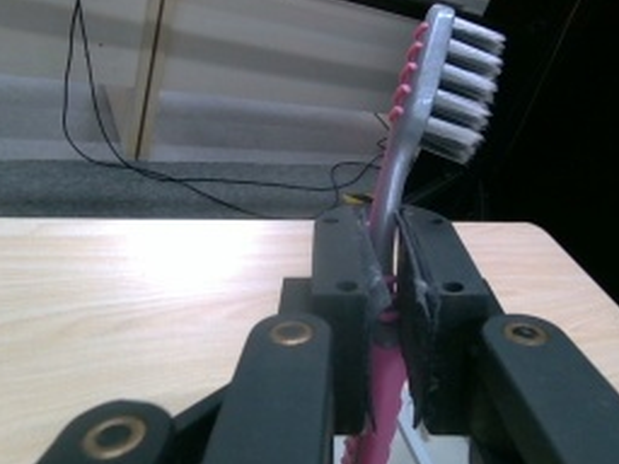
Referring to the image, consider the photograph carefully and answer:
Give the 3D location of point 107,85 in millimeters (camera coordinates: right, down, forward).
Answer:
(-551, -401, 1444)

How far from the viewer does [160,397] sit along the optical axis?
335mm

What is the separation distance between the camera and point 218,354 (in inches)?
14.72

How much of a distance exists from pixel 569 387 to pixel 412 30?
5.965 feet

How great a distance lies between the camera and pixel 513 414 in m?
0.06

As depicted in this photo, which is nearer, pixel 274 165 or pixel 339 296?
pixel 339 296

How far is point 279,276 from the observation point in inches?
17.88

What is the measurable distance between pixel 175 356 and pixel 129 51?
4.077ft

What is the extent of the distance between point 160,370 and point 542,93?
1378mm

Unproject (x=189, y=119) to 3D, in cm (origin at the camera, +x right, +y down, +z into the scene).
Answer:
(-38.9, -36.7, 171.9)

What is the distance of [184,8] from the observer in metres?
1.38

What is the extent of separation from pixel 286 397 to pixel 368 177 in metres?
2.00

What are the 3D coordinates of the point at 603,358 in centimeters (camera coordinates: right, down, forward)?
(29.2, 12.6, 51.1)

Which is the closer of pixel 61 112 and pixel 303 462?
pixel 303 462

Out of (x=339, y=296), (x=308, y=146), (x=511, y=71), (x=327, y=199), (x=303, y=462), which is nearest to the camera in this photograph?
(x=303, y=462)

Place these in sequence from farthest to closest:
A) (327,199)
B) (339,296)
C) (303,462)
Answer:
(327,199) → (339,296) → (303,462)

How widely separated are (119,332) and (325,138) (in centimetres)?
169.9

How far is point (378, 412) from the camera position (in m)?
0.10

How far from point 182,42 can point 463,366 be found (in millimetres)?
1520

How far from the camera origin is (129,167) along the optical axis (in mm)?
1602

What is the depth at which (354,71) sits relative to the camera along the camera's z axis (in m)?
1.75

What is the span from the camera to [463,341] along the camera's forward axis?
7.8 centimetres

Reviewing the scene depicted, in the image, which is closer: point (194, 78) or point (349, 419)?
point (349, 419)
